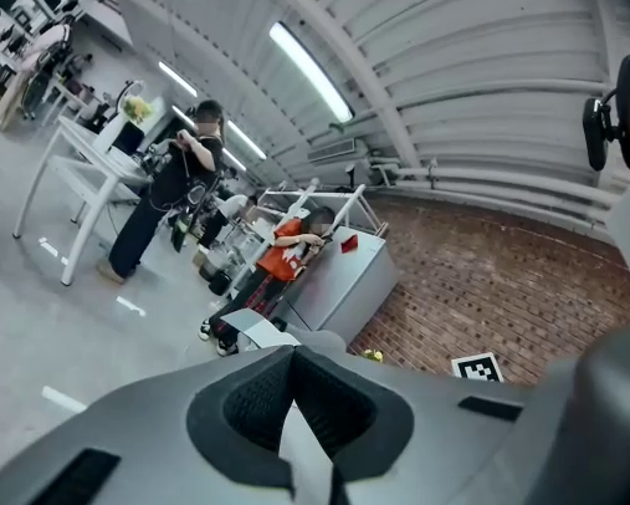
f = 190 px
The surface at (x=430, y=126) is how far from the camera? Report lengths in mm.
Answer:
That's 1684 millimetres.
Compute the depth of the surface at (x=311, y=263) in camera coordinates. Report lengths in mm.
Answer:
1767 millimetres from the camera.
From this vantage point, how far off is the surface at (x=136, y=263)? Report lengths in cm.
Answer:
116.1 centimetres or so.
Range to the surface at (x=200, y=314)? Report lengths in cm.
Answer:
Looks like 163.1 centimetres.
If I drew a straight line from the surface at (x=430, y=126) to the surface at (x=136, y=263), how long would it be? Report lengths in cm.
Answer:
Close to 314.7 centimetres.
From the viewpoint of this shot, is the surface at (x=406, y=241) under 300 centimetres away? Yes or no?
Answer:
Yes
